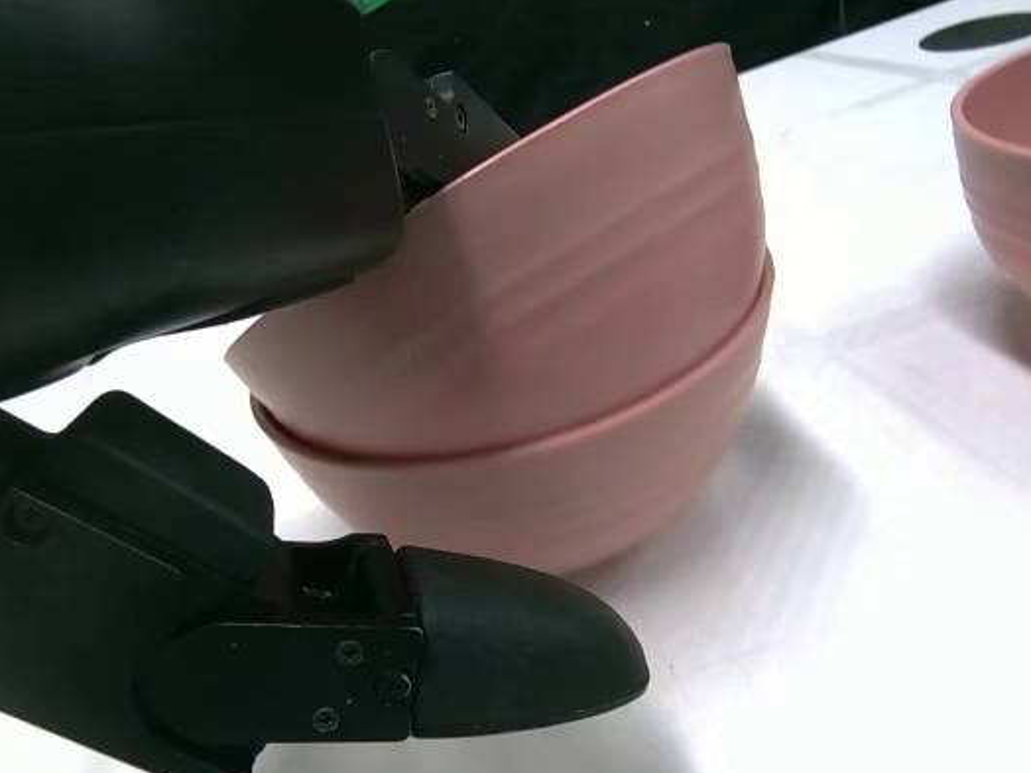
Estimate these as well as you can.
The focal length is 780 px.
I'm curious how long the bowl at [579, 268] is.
Approximately 0.090 meters

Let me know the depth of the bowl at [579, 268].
Approximately 0.113 meters

